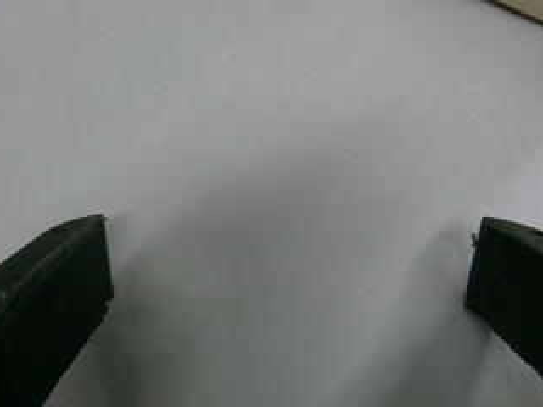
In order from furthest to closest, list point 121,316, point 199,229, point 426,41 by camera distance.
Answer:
point 426,41 → point 199,229 → point 121,316

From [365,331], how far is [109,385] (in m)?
0.076

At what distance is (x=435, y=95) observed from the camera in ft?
0.507

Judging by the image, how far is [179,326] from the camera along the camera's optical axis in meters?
0.114

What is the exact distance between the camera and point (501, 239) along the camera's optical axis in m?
0.088

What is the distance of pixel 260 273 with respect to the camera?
0.399 ft

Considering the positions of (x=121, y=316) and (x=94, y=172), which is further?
(x=94, y=172)

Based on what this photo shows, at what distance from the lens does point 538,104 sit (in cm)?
15.5

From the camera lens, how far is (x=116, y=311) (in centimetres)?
9.9

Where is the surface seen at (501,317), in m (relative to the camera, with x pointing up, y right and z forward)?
(-0.027, 0.054, 0.088)

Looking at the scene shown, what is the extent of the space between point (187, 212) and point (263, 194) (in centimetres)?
2.8

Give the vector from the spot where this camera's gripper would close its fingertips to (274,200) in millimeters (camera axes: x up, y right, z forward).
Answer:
(8, -4, 19)

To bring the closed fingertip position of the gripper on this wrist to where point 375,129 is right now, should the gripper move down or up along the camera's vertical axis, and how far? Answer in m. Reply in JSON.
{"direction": "up", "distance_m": 0.037}

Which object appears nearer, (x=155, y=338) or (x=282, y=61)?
(x=155, y=338)

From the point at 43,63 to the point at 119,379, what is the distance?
13.4cm

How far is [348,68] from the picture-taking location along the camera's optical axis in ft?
0.521

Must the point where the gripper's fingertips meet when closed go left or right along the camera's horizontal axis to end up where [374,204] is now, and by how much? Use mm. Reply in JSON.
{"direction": "right", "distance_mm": 32}

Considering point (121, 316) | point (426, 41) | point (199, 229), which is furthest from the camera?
point (426, 41)

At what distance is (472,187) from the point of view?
138mm

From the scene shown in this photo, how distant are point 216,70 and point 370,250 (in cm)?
9.7

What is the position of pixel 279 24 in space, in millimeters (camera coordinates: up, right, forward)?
(82, 3, 168)

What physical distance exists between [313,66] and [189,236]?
9.0 cm

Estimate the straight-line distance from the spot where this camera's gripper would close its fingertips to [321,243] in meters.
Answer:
0.019

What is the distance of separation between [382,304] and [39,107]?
150 mm

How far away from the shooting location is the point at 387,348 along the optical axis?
11.4 cm

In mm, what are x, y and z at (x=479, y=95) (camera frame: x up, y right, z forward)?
(45, 86, 156)
